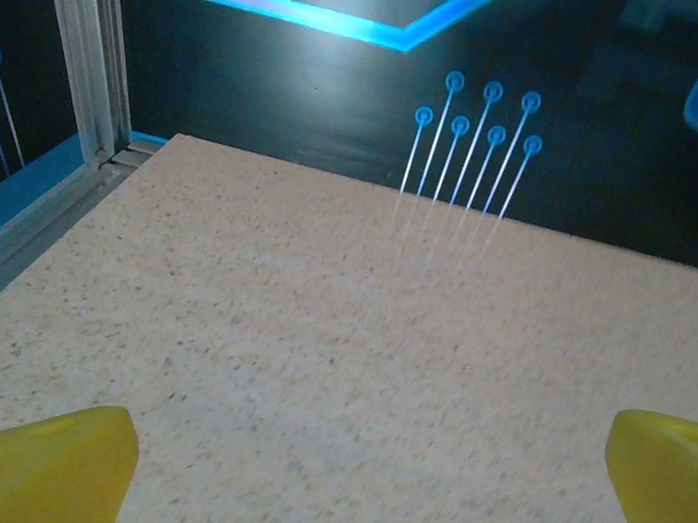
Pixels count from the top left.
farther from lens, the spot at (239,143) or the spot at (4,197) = the spot at (239,143)
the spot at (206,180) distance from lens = 0.464 meters
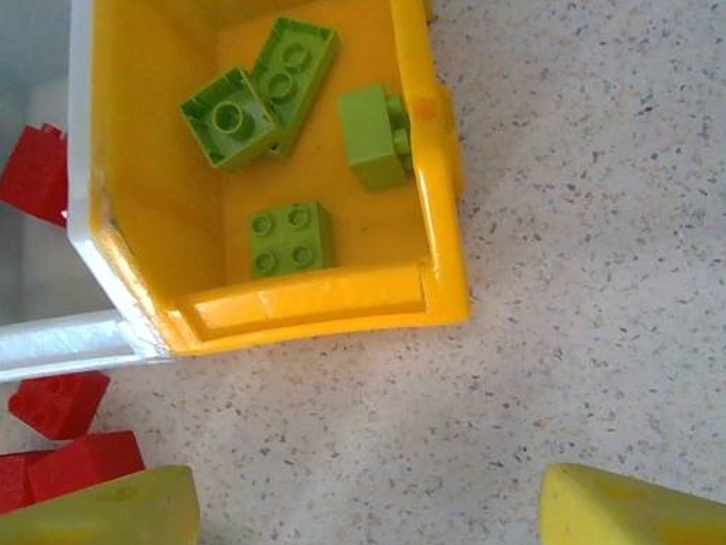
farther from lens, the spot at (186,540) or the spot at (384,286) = the spot at (384,286)
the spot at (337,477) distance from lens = 0.226 meters
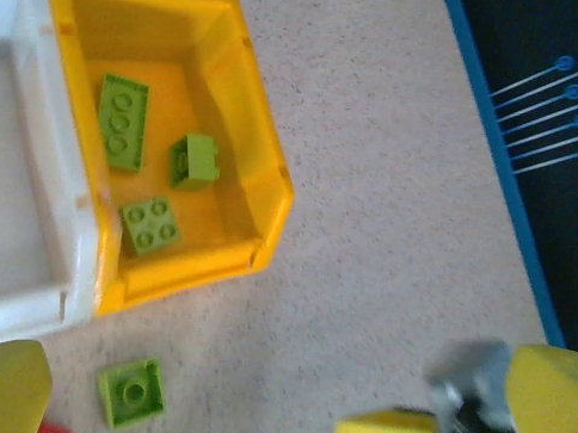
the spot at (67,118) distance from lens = 0.217 meters
